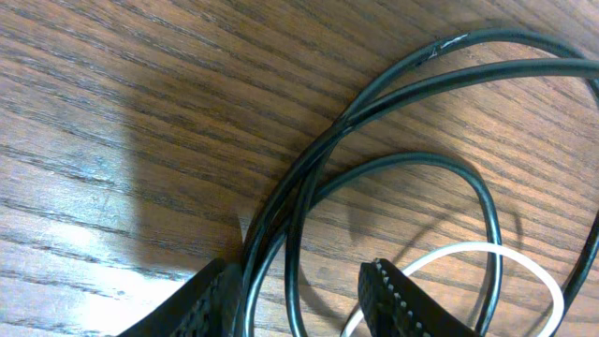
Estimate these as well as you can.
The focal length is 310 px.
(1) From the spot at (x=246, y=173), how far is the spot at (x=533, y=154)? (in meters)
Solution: Roughly 0.119 m.
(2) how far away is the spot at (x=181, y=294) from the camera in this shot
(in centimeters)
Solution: It's roughly 6.6 cm from the lens.
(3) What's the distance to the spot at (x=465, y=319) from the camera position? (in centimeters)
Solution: The camera is 14.2 cm from the spot at (x=465, y=319).
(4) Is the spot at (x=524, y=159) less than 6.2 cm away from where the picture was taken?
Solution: No
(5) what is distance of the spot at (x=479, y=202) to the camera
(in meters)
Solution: Close to 0.124 m.
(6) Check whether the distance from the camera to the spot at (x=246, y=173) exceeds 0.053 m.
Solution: Yes
